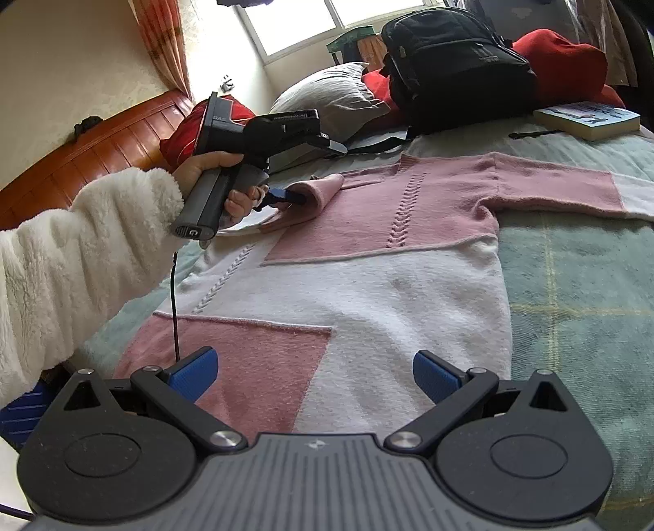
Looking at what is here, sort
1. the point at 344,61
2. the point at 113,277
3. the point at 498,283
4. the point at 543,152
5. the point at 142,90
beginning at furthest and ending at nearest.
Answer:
1. the point at 344,61
2. the point at 142,90
3. the point at 543,152
4. the point at 113,277
5. the point at 498,283

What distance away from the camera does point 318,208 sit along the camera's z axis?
0.426 m

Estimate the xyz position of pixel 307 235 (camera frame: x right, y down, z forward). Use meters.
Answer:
(-0.013, -0.060, 0.400)

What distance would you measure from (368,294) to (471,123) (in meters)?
0.559

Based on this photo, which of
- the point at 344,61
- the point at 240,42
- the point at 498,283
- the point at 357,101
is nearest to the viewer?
the point at 498,283

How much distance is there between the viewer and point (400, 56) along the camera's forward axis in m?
0.532

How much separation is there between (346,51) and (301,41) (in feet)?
2.800

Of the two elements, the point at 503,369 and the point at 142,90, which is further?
the point at 142,90

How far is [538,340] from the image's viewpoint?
171 millimetres

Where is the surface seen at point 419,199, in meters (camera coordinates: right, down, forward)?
(0.129, -0.102, 0.358)

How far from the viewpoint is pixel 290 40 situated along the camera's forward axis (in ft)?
6.782

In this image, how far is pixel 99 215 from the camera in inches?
8.78

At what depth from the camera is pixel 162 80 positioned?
4.608ft

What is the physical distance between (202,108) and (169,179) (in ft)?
4.138

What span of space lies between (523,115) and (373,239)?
0.572 meters

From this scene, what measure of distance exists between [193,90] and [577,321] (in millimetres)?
2215

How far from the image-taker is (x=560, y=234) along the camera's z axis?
228 millimetres

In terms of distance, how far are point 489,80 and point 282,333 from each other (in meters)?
0.616

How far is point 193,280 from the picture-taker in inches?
17.23

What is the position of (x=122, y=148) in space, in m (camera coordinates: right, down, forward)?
(-0.980, -0.667, 1.195)

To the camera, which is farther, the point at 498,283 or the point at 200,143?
the point at 200,143

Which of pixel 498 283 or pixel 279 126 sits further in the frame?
pixel 279 126

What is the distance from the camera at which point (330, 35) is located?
75.04 inches
